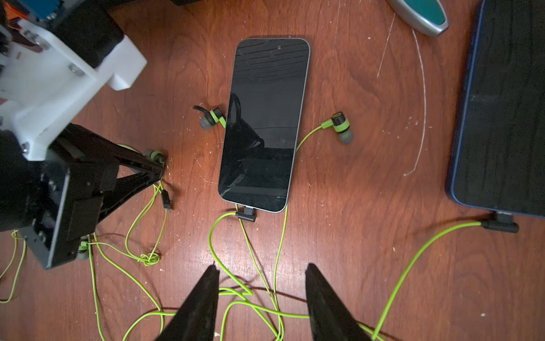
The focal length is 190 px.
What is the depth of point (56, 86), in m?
0.110
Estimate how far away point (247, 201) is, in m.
0.182
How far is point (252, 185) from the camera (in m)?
0.181
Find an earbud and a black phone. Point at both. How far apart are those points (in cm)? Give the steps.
Earbud: pixel (339, 122), depth ≈ 15.7 cm
Black phone: pixel (271, 60), depth ≈ 17.5 cm
Gap in the image plane ≈ 7.9 cm
Depth gap = 17.5 − 15.7 = 1.8 cm
Total distance = √(gap in the image plane² + depth gap²) = √(7.9² + 1.8²) = 8.1 cm
